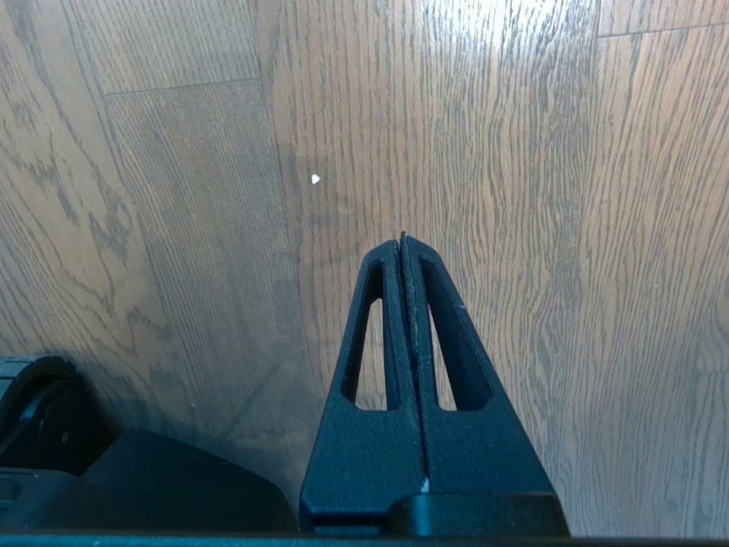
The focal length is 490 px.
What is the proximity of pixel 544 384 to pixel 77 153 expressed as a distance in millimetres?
477

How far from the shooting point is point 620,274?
44.3 centimetres

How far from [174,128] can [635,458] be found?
568 mm

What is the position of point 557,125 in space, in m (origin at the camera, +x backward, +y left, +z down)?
(-0.389, -0.152, -0.118)

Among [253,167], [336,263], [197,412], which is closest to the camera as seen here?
[253,167]

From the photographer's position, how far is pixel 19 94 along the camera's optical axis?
1.240 ft

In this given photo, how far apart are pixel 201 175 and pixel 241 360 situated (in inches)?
7.29

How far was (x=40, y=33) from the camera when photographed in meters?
0.359

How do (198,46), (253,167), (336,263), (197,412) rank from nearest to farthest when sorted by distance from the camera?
(198,46) → (253,167) → (336,263) → (197,412)

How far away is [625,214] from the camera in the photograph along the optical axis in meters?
0.419

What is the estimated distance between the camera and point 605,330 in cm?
46.7

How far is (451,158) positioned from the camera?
15.70 inches

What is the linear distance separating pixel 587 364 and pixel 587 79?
0.874ft

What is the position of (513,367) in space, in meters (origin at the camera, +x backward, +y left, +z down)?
(-0.485, -0.146, 0.092)

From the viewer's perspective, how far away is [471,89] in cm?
37.6

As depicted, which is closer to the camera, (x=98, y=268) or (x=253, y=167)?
(x=253, y=167)

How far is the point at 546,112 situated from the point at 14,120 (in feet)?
1.396

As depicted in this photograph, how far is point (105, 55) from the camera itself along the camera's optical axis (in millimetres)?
365

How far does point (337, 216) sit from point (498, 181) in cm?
13.8

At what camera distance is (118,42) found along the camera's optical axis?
36.2 cm

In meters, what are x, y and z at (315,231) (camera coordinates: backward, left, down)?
(-0.425, 0.044, -0.038)

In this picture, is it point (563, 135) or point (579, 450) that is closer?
point (563, 135)

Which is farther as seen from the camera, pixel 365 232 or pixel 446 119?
pixel 365 232
